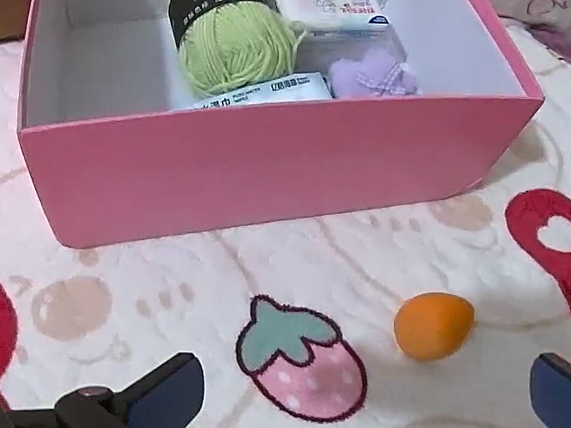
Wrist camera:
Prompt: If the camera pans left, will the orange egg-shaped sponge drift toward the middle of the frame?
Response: no

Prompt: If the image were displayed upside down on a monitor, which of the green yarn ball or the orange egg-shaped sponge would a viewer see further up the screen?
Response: the orange egg-shaped sponge

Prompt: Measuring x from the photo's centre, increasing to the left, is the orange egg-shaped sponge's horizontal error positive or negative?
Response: negative

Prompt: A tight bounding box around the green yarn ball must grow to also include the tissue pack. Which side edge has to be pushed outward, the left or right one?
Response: right

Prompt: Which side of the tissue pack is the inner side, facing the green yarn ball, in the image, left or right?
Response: left

